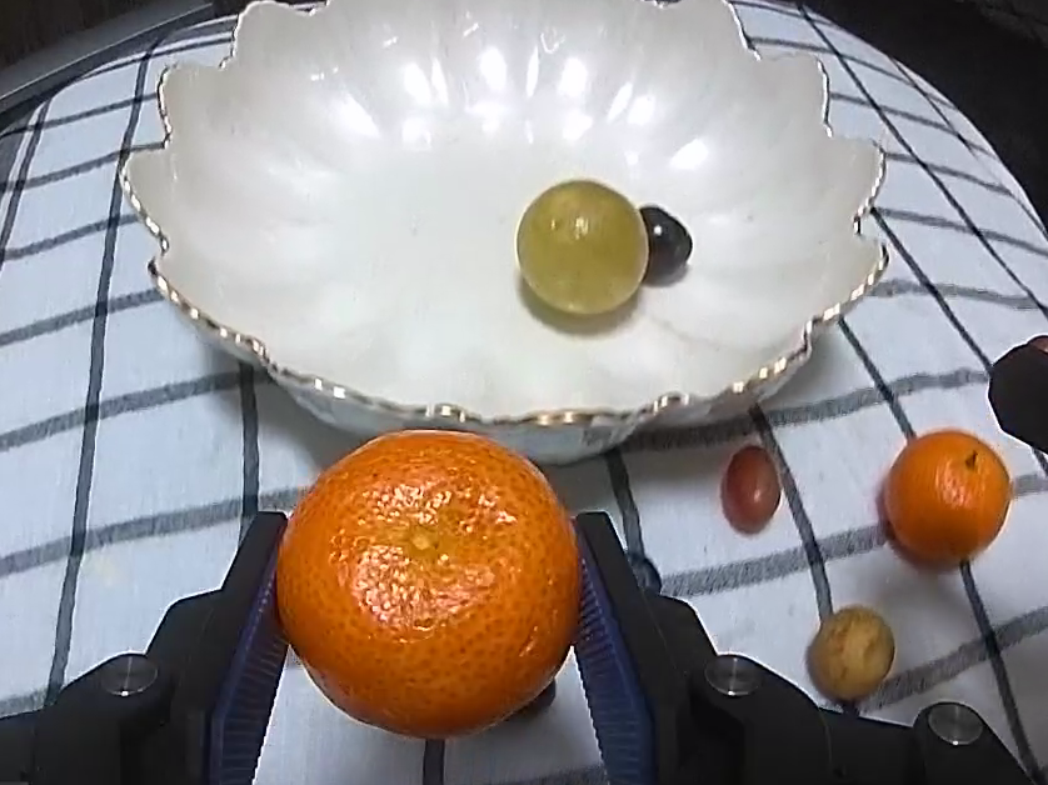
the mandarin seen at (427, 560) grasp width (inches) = 1.6
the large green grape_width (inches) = 1.8
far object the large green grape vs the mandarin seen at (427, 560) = large green grape
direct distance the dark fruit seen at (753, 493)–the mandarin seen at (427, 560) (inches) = 6.7
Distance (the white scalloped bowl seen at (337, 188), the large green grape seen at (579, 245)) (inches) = 5.0
